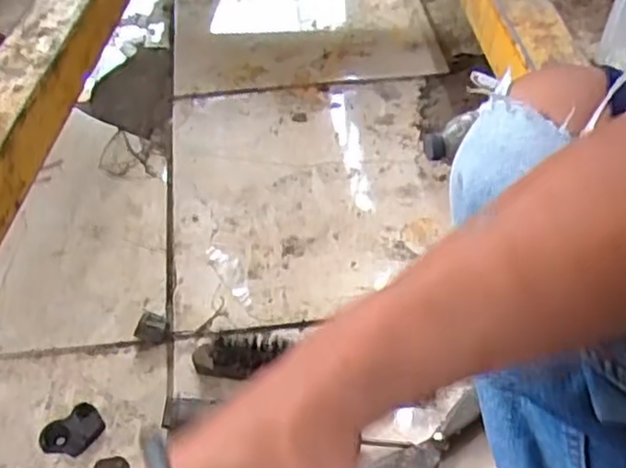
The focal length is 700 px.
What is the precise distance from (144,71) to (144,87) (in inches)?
2.28

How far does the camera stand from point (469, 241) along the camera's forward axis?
284 mm

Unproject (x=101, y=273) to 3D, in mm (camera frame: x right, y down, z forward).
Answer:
(-232, 44, 769)

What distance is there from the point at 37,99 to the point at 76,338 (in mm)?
245

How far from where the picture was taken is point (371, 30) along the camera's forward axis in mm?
1087

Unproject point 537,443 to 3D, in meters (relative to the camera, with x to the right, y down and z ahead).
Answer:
(0.134, 0.126, 0.417)

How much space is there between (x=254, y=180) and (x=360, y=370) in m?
0.618

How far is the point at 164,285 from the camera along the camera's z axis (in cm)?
77.1

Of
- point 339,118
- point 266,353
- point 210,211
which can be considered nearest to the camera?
point 266,353

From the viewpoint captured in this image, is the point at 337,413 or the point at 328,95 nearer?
the point at 337,413

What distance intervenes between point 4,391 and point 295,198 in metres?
0.385

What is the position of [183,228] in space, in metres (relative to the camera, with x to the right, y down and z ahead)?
(-0.152, -0.006, 0.820)

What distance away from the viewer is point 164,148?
903 mm

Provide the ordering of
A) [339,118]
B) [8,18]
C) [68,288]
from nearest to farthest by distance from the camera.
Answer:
1. [68,288]
2. [339,118]
3. [8,18]

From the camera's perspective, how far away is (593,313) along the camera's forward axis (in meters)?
0.280

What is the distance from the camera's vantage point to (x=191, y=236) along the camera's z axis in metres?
0.814

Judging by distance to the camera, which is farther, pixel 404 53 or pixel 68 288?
pixel 404 53

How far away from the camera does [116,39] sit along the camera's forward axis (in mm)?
1028

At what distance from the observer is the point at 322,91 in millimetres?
981

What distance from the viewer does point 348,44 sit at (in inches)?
42.36

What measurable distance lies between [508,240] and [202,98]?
2.455ft

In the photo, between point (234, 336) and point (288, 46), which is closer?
point (234, 336)

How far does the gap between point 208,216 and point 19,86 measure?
248mm
